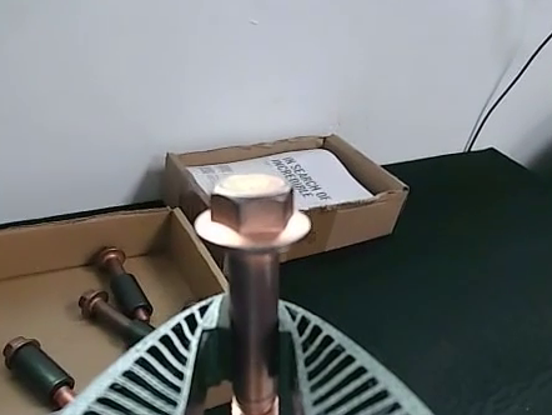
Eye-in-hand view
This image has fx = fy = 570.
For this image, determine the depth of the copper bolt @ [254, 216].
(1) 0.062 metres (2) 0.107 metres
(2) 0.107 metres
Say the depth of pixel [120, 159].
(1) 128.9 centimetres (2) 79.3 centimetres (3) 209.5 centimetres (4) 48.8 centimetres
(4) 48.8 centimetres
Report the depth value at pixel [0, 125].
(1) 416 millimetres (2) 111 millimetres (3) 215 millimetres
(1) 416 millimetres
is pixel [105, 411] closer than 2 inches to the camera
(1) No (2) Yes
(1) No
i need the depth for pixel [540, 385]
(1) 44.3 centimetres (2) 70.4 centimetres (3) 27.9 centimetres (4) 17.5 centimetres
(1) 44.3 centimetres
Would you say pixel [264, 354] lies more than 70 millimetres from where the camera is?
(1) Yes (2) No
(1) Yes
